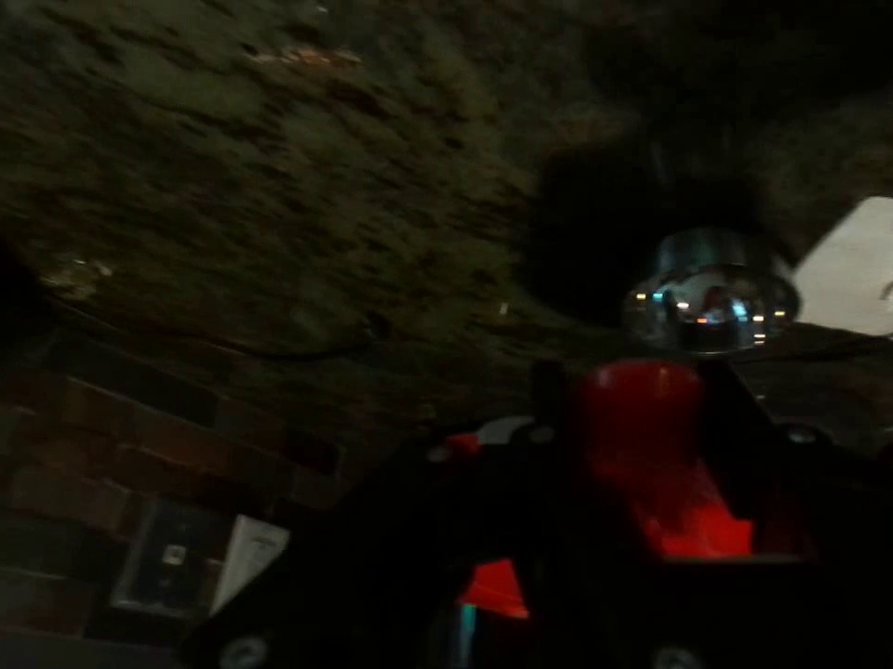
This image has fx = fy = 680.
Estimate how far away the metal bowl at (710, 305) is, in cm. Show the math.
Actual span ≈ 10.6 cm
Edge pixels: (640, 282), (798, 304)
Span in the image = √((798 - 640)² + (304 - 282)²) = 160 px
Depth = focal length × actual span / span in the image = 680 × 10.6 / 160 = 45.0 cm
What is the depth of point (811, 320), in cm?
58.2
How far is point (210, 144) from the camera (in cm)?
46.4
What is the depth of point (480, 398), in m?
0.799
